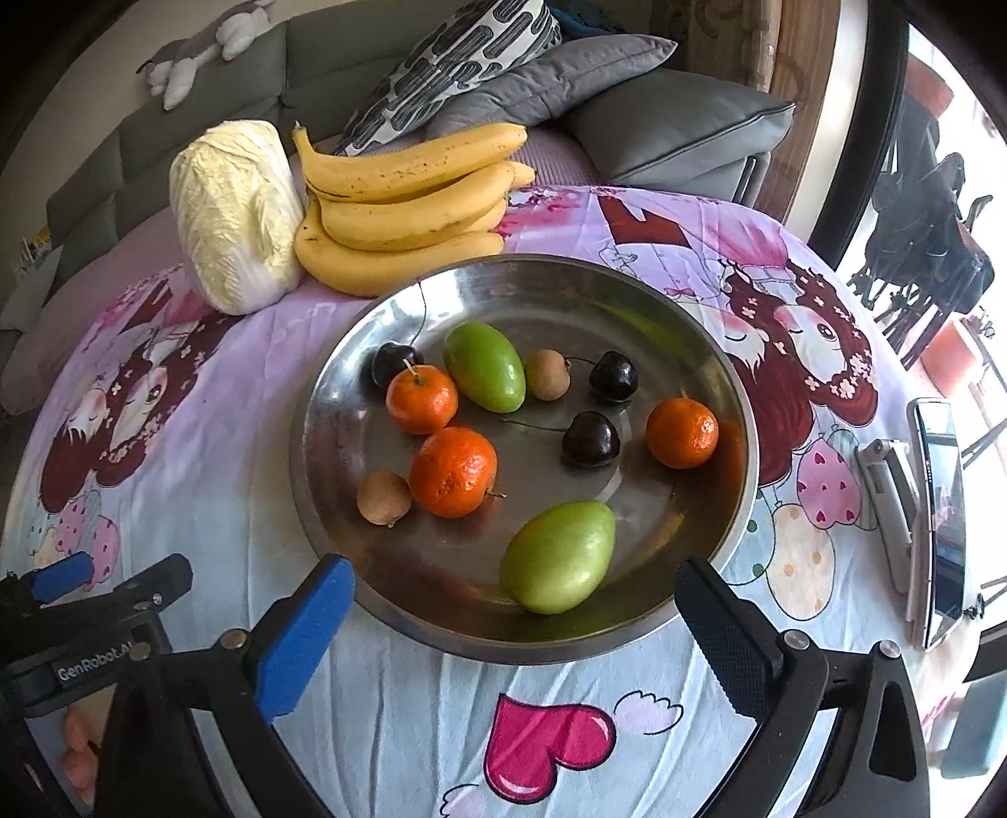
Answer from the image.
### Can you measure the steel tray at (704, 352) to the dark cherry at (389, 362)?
~18.1 centimeters

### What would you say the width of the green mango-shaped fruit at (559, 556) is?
~5.4 centimeters

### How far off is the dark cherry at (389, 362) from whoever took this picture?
~20.8 centimeters

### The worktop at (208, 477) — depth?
~19.2 centimeters

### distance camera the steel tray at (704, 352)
~19.9 centimeters

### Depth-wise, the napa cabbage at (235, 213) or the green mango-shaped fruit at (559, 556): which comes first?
The green mango-shaped fruit

